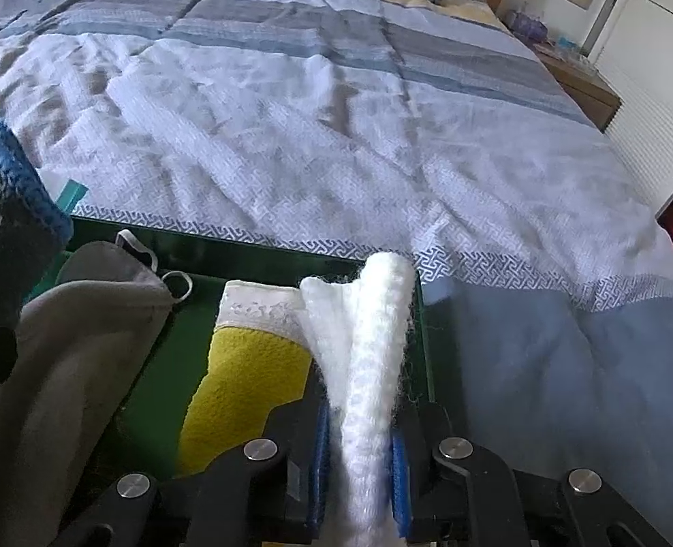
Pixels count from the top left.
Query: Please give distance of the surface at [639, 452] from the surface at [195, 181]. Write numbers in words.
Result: Thirty-six centimetres.
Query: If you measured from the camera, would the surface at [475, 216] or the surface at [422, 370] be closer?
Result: The surface at [422, 370].
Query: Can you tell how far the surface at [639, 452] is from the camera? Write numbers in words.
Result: Twenty-one centimetres.
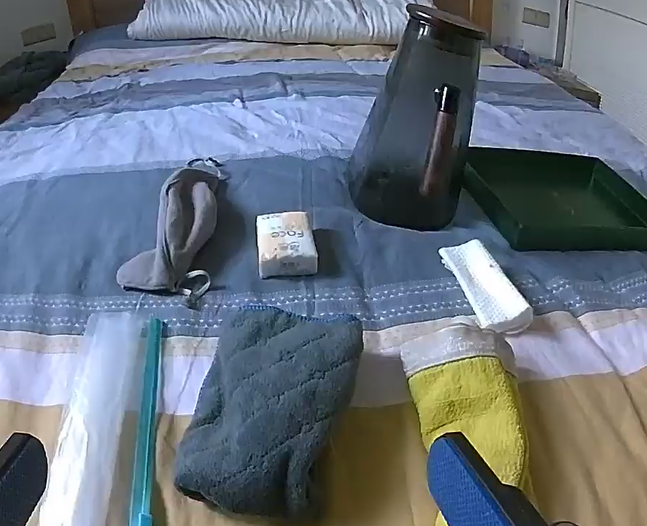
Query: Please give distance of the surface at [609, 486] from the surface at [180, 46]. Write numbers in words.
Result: One hundred fifty-eight centimetres.
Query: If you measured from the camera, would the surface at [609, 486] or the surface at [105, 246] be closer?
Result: The surface at [609, 486].
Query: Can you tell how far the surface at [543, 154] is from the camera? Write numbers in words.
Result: Sixty-seven centimetres.
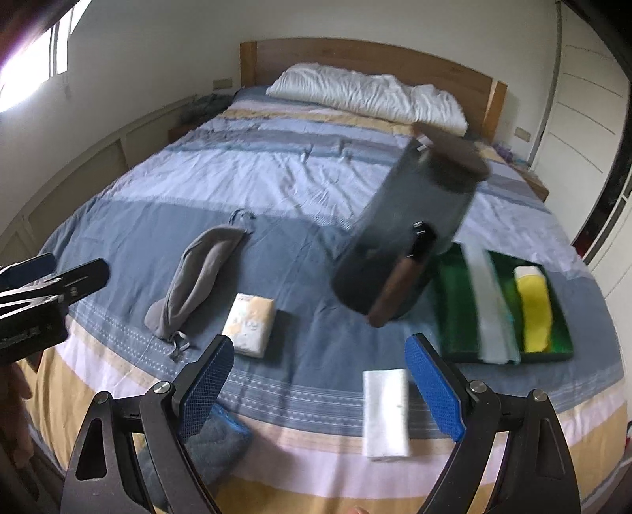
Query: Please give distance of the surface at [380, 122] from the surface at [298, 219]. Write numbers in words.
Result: Ninety-four centimetres.
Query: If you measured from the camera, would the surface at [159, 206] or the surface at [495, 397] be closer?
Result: The surface at [495, 397].
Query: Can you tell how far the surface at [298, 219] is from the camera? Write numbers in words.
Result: Forty-six centimetres.
